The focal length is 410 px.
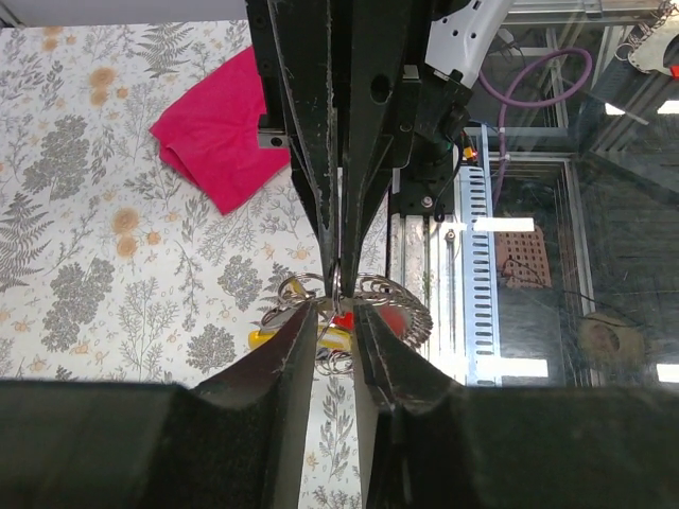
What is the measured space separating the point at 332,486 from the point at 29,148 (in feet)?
2.180

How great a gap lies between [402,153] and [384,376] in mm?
149

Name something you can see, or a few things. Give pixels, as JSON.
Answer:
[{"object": "keyring", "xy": [336, 281]}]

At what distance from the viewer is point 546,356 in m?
0.467

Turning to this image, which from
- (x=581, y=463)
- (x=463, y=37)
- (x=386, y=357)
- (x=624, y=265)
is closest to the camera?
(x=581, y=463)

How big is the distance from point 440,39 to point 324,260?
35.4 cm

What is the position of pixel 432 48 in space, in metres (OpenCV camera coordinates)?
(0.092, -0.217, 0.420)

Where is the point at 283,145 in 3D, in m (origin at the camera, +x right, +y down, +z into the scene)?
(-0.030, -0.059, 0.213)

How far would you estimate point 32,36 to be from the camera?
28.48 inches

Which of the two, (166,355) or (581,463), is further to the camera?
(166,355)

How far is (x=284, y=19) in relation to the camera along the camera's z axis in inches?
5.52

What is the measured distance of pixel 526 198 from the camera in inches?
21.09

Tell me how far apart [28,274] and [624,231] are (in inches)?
31.05

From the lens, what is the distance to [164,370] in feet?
1.638

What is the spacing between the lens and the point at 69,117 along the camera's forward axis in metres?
0.651

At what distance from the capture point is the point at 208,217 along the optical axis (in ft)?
1.857

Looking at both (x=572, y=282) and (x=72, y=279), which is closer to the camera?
(x=572, y=282)

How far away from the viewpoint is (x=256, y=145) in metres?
0.577
